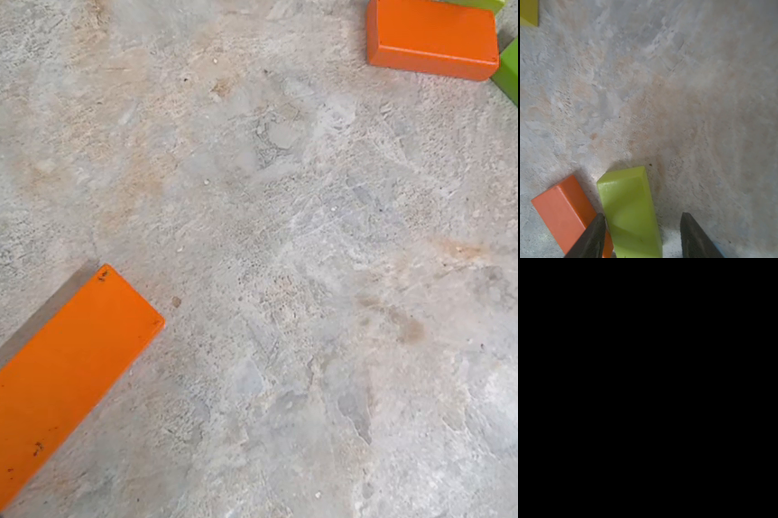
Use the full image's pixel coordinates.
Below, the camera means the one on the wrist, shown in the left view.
camera-to-spot at pixel 5,318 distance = 8.4 in
the long orange block at 28,406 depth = 7.8 in
the spot at pixel 488,142 z-depth = 10.5 in
depth of the spot at pixel 193,269 = 9.0 in
3D dist the long orange block at 28,406 to the spot at pixel 435,204 = 6.7 in
dist the spot at pixel 414,260 to the spot at pixel 329,254 = 1.4 in
